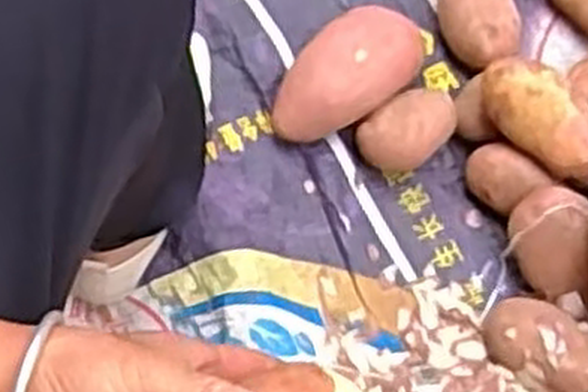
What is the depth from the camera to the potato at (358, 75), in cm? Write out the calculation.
Edges: (272, 125), (415, 22)
True span across the view ≈ 14.8 cm
Span in pixels = sqrt((415 - 272)^2 + (125 - 22)^2) = 176 px
Focal length ≈ 1030 px
Distance from the camera = focal length * true span / span in pixels = 1030 * 14.8 / 176 = 86.6 cm
